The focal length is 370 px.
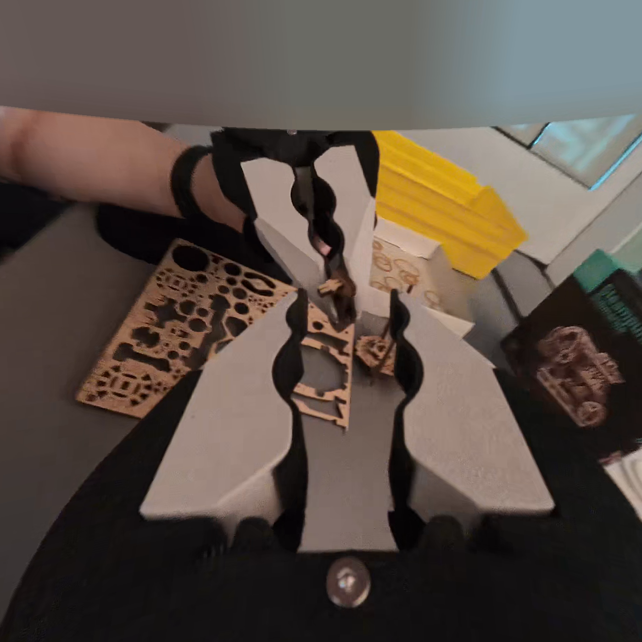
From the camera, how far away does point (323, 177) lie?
7.66 inches

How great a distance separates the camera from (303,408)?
29.5 cm

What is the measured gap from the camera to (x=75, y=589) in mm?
56

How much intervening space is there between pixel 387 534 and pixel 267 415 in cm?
22.4

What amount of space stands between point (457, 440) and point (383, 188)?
1.627 ft

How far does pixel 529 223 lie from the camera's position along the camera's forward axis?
3.114 meters

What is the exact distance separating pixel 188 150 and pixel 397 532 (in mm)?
338

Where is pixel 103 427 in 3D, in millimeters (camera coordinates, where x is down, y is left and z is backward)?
(64, 130, -235)

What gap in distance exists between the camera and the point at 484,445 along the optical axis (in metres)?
0.071

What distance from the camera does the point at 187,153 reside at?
0.315 m

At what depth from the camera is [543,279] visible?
77.3 centimetres

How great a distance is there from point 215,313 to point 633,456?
20.49 inches

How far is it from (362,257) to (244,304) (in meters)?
0.180

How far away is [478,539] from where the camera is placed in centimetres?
6.2

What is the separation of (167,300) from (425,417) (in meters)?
0.267

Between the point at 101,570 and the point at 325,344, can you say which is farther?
the point at 325,344

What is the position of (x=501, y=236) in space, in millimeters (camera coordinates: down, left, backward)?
(-132, -282, -551)

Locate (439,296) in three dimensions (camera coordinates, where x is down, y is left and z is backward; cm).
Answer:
(-3.6, -17.3, -52.1)

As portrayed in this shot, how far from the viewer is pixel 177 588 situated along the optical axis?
5.1 cm

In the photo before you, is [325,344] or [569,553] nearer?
[569,553]
